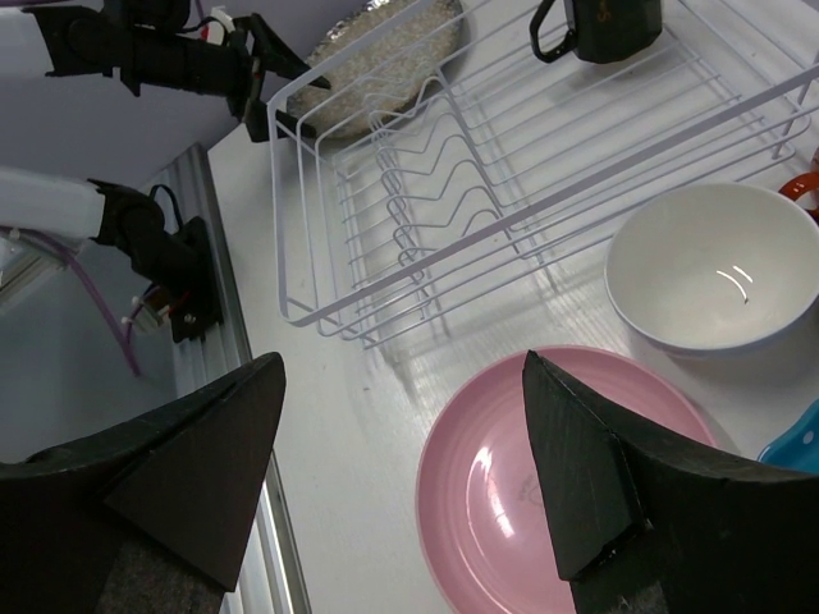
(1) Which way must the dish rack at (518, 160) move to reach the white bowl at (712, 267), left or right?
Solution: right
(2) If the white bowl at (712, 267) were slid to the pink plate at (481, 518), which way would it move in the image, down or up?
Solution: down
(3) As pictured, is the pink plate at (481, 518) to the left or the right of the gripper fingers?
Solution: right
